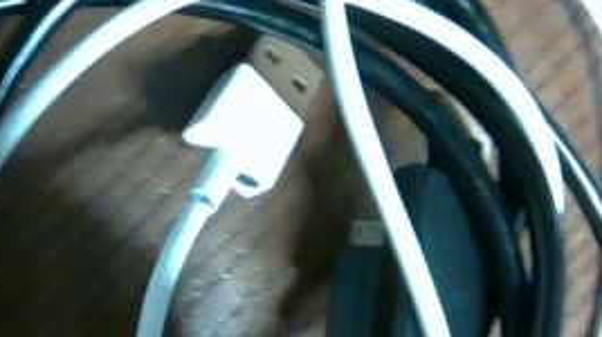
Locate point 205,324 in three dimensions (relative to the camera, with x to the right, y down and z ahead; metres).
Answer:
(-0.015, 0.024, 0.111)

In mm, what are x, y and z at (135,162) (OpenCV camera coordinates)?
(-24, -1, 106)

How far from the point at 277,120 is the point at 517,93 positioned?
0.032 meters

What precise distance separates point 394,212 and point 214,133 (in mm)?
26

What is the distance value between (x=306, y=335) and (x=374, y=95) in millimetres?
40

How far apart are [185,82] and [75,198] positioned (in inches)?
0.95

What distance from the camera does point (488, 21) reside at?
0.116 meters

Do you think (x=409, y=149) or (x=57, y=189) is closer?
(x=57, y=189)

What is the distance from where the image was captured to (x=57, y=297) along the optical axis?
100mm

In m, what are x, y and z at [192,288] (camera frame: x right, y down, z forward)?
(-0.017, 0.018, 0.110)

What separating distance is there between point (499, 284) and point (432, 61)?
3.3 centimetres

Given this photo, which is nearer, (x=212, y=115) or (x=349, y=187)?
(x=212, y=115)

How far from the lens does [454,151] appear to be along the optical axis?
110mm

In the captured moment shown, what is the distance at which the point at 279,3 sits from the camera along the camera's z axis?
0.103 m

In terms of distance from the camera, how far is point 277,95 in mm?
106

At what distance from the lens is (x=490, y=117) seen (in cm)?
10.9

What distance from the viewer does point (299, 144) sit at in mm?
118

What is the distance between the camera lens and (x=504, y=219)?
0.363ft

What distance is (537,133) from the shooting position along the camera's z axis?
10.7cm

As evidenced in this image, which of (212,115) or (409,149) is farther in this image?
(409,149)
